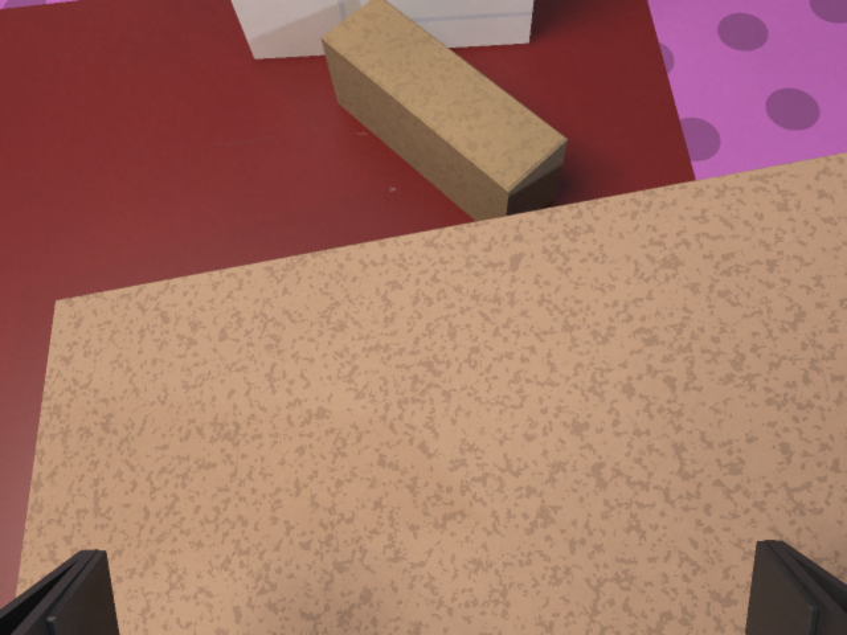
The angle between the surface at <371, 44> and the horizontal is 0°.
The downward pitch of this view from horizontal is 68°.
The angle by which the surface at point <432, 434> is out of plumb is 79°.
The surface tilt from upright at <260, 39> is 0°.
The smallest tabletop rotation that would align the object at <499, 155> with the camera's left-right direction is 46°.
